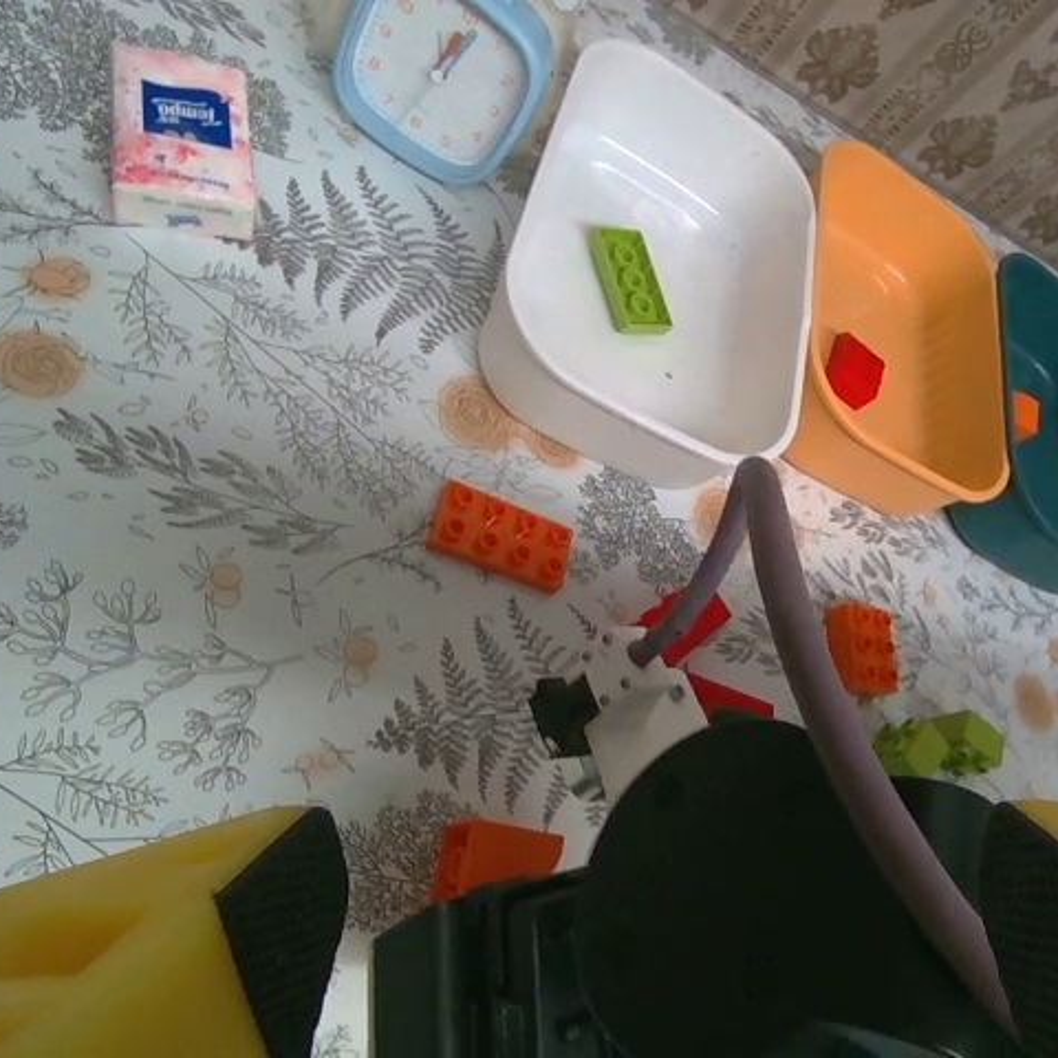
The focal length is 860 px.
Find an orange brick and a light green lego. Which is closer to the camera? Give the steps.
Orange brick: at (483, 530), depth ≈ 38.1 cm
Light green lego: at (624, 265), depth ≈ 47.7 cm
Comparison: 38.1 < 47.7
Answer: orange brick
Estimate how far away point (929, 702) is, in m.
0.510
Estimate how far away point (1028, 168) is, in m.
0.766
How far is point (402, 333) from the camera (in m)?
0.404
